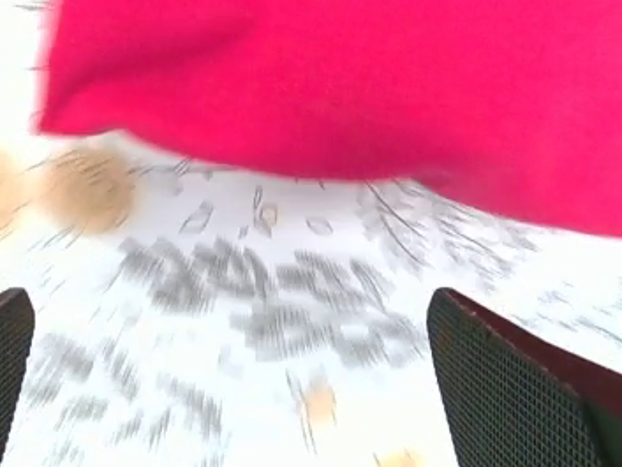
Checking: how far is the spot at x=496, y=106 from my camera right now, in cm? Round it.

22 centimetres.

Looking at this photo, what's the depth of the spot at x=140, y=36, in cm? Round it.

Roughly 20 centimetres.

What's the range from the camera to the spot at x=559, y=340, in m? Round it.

Its depth is about 0.25 metres.

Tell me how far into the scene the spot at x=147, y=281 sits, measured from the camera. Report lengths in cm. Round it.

Somewhere near 22 centimetres.

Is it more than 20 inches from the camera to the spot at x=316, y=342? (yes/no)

No.

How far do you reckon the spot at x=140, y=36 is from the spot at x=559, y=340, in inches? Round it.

My estimate is 7 inches.

